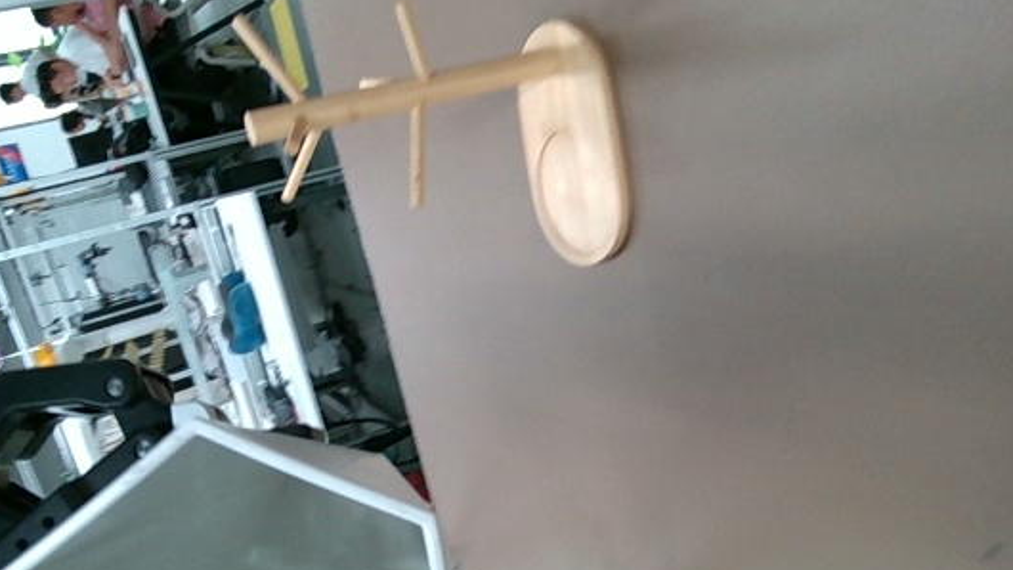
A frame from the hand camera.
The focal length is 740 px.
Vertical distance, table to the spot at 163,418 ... 423 mm
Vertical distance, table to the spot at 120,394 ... 432 mm
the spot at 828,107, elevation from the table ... 0 mm
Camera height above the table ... 420 mm
